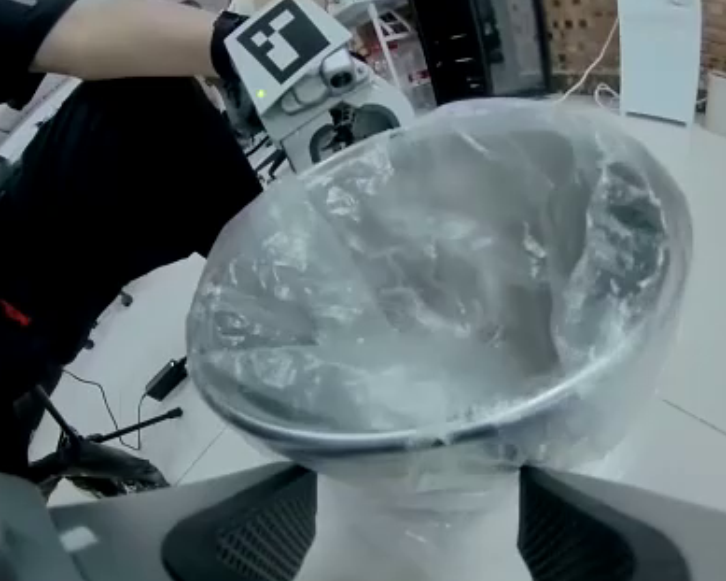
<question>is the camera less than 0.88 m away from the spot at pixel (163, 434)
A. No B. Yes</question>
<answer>B. Yes</answer>
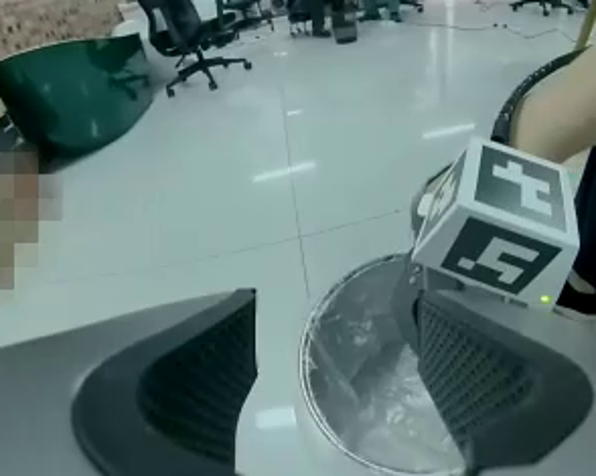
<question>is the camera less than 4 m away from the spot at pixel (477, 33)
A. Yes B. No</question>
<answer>A. Yes</answer>
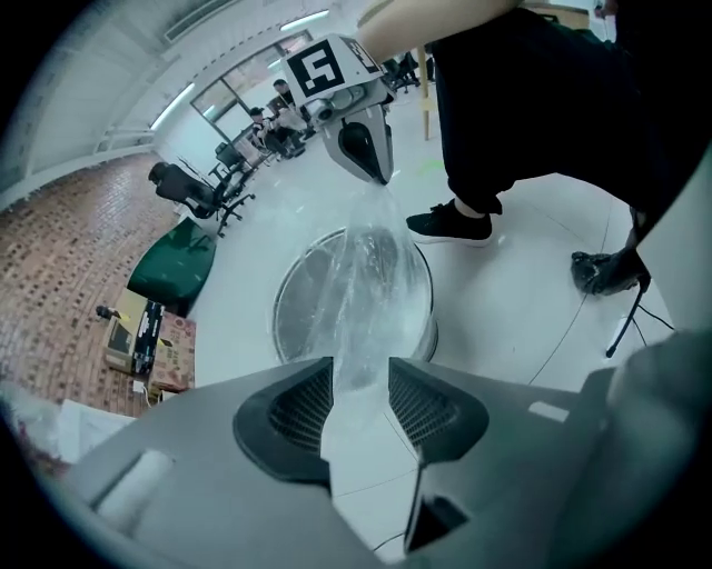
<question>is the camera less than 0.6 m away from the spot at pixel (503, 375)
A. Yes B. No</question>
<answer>A. Yes</answer>
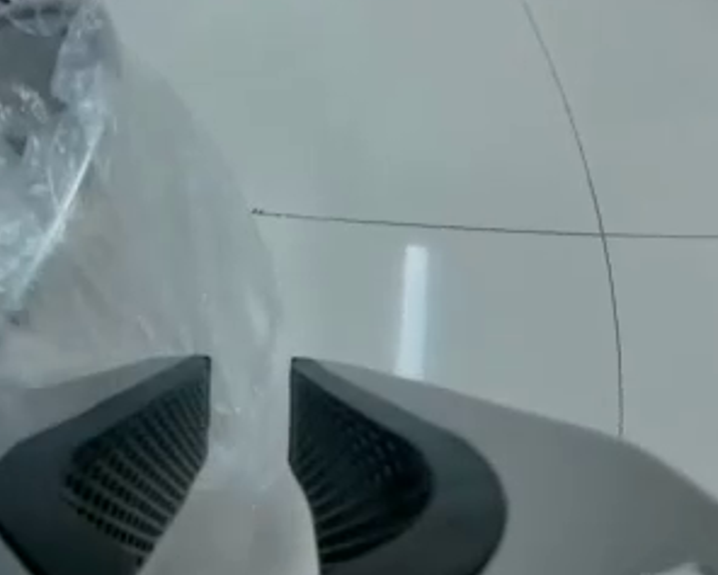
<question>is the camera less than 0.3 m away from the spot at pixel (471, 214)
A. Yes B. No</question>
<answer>B. No</answer>
